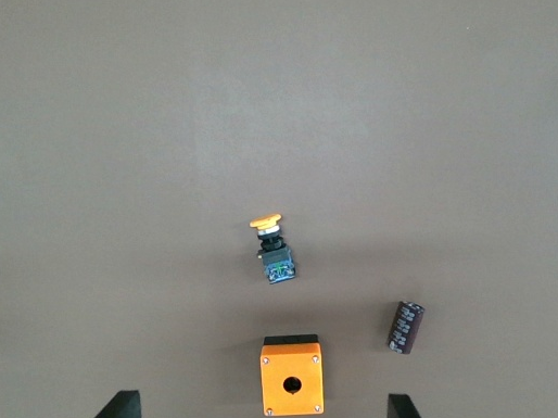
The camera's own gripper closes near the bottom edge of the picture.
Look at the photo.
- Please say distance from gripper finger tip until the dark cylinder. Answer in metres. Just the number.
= 0.390
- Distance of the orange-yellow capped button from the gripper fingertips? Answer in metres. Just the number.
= 0.347
